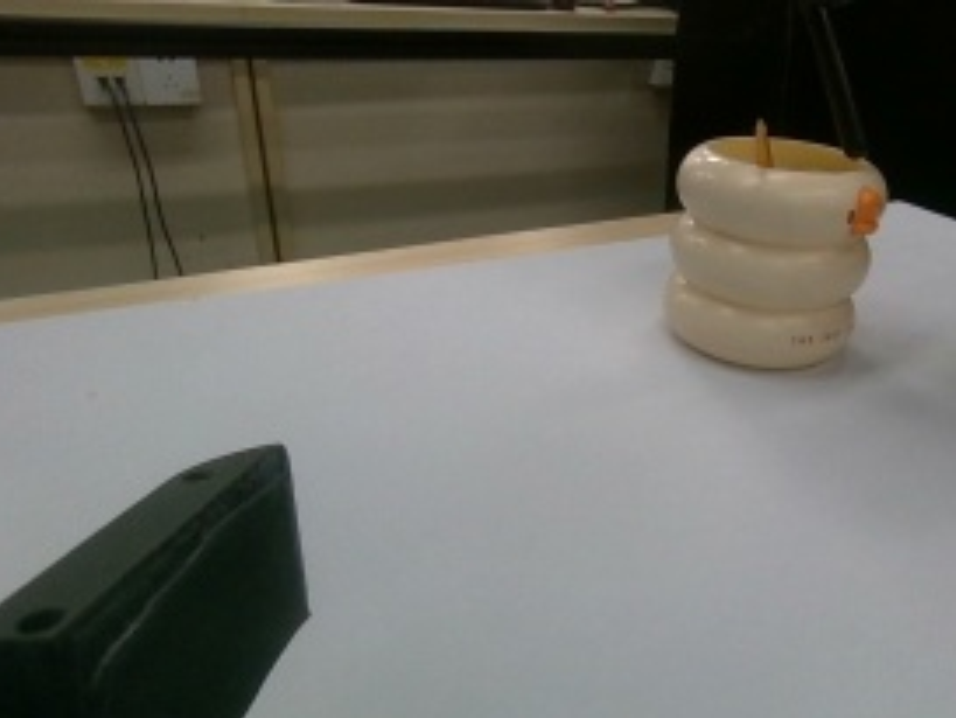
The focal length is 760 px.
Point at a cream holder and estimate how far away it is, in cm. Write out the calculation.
Location: (772, 253)
Edges: (673, 242), (865, 263)
Span in the image = sqrt((865 - 673)^2 + (263 - 242)^2) = 193 px
Real span: about 9.3 cm
Depth = focal length * real span / span in the image = 760 * 9.3 / 193 = 36.6 cm
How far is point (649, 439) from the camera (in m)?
0.33
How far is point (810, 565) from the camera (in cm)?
26.5
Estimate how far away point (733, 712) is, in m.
0.21
